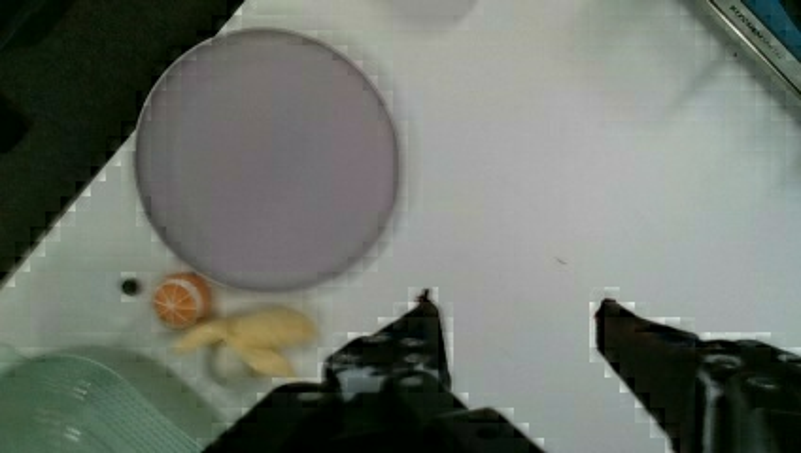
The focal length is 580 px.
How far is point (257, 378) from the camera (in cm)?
50.8
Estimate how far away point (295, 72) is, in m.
0.51
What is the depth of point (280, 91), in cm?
50.4
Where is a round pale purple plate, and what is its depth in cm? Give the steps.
Pixel: (267, 155)
Opposite edges: (267, 29), (267, 289)
Size in pixels = 289 - 29 = 260 px
True size ~ 22.6 cm
Depth = focal length * true size / size in pixels = 580 * 22.6 / 260 = 50.4 cm
